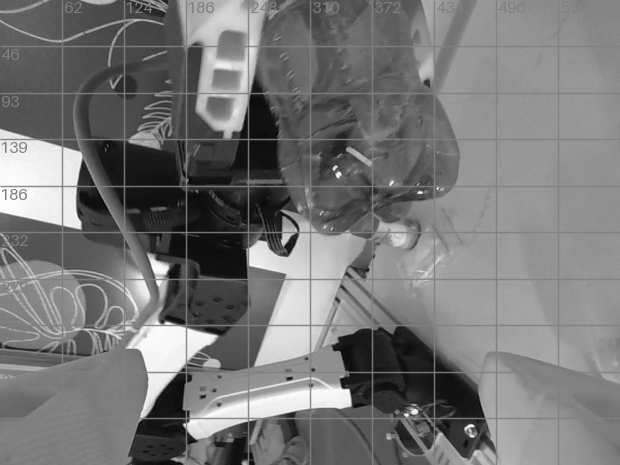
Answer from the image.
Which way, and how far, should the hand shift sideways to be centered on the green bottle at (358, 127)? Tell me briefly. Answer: Just about 0.6 in right.
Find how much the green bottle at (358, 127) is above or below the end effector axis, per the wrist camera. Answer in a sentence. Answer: That's 1.9 in up, gripper frame.
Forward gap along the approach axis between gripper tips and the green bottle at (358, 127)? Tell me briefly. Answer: About 2.1 in along the axis.
